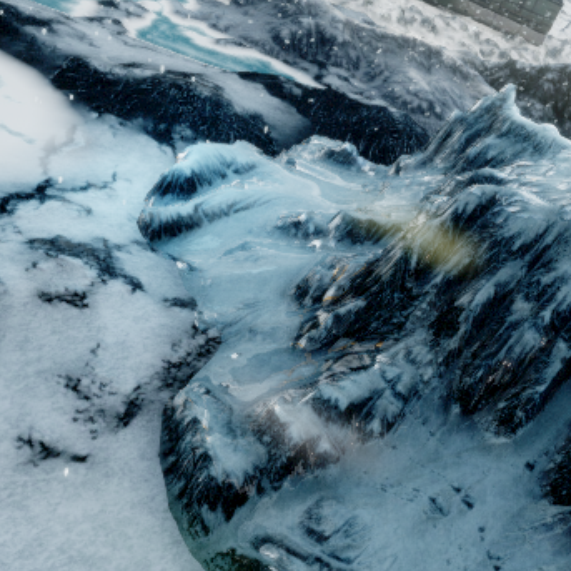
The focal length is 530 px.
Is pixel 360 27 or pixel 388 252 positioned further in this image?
pixel 360 27

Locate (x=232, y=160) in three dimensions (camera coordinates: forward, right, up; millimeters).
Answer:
(9689, -851, 2160)

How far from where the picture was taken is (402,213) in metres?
7.54

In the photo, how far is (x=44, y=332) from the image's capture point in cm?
632

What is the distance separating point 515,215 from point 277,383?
3043 mm

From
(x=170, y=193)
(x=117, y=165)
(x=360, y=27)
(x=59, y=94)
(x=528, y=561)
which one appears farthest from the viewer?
(x=360, y=27)

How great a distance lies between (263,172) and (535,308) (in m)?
6.19

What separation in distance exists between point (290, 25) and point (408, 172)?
10975 millimetres

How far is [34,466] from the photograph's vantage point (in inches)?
206

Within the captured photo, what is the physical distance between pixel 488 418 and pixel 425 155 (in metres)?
5.97

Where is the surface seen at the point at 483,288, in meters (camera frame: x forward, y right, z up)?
(4.78, 1.87, -0.03)

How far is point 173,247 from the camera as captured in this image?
824 cm

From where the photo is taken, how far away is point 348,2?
27115mm

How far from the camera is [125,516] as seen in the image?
508 cm

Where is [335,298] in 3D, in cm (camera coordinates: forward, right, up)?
(648, 64, -17)

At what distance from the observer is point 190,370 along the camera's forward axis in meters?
6.38

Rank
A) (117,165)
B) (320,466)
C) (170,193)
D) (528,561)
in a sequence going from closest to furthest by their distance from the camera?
(528,561) → (320,466) → (170,193) → (117,165)

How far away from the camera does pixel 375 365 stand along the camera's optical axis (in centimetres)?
508

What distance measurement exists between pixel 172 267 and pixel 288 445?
388 cm

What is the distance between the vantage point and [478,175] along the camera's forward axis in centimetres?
747

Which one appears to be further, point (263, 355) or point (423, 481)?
point (263, 355)

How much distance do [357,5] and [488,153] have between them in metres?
22.4
